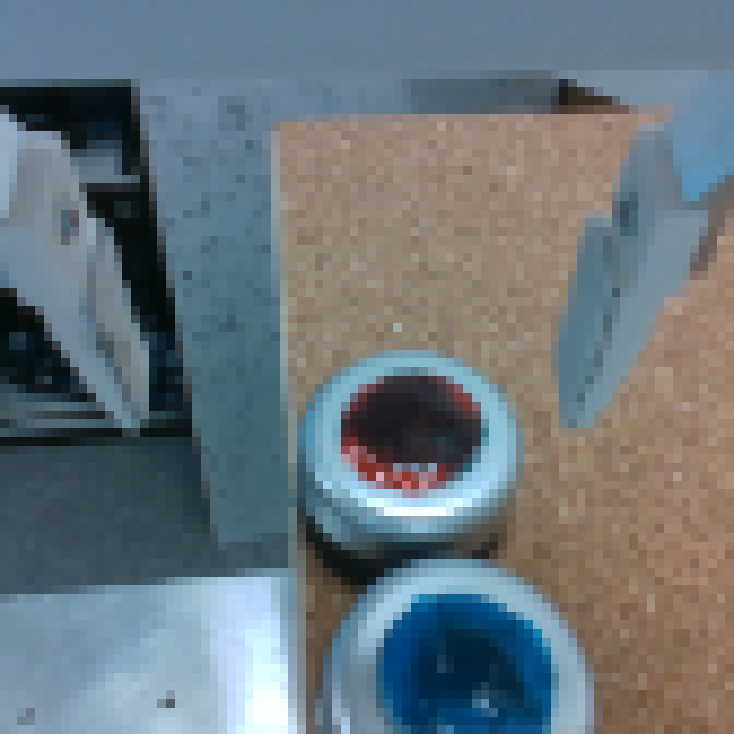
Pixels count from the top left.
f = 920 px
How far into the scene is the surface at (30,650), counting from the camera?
73.3 cm
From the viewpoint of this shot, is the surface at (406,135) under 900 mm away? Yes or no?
Yes
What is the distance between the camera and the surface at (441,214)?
39.3 cm
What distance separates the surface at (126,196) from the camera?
170.4 cm
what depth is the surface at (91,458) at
184.3 cm
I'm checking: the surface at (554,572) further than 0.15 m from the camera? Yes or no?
Yes
